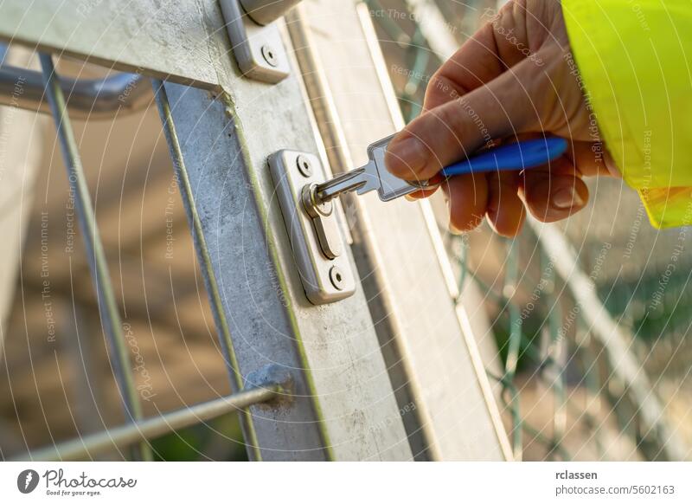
### Where along the depth axis is the lock @ (312, 228), counting from the camera?
1: 59.5 centimeters
2: 33.2 centimeters
1: 59.5 centimeters

### At what distance from the camera does the vertical metal bar @ (94, 251) appear?
1: 53.9 centimeters
2: 99.1 centimeters
3: 29.3 centimeters
4: 16.0 centimeters
1: 53.9 centimeters

### Please determine how far apart the vertical metal bar @ (94, 251) and the lock @ (312, 228) are.
1: 12.3 centimeters
2: 6.1 centimeters
3: 8.6 centimeters
1: 12.3 centimeters

### How far off is the surface at (362, 225) from whoever took this picture?
1: 68.8 centimeters
2: 111.5 centimeters
1: 68.8 centimeters

### How far away from the viewer does the surface at (175, 28) sit?
1: 119.4 centimeters
2: 55.5 centimeters
3: 256.8 centimeters
2: 55.5 centimeters

### what's the real distance the surface at (175, 28) to the surface at (315, 272)
1: 15.0 centimeters
2: 6.9 centimeters
3: 3.1 centimeters
1: 15.0 centimeters

